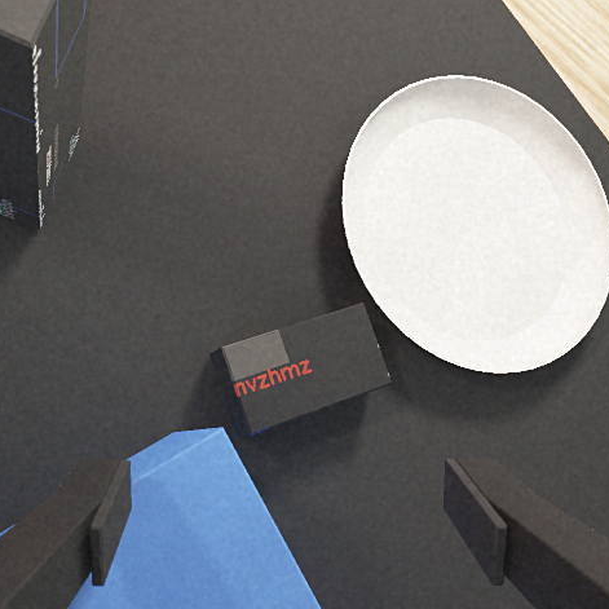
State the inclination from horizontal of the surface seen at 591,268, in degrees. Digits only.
37
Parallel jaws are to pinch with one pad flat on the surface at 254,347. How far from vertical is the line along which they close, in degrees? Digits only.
1
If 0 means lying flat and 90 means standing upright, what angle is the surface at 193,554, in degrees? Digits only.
0
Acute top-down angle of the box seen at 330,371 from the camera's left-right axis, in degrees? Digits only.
20
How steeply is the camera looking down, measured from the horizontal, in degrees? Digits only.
66
